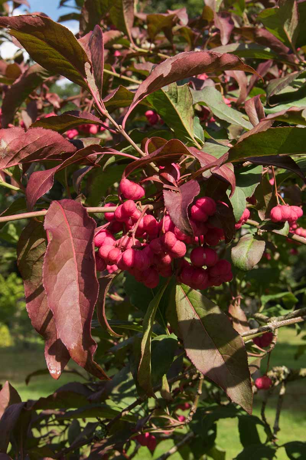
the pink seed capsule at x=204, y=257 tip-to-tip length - 1.5cm.
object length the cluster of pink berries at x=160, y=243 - 6.9cm.
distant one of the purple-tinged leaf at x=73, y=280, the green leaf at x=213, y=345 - The green leaf.
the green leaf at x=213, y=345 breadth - 3.0cm.
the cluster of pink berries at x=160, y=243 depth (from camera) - 35.2cm.
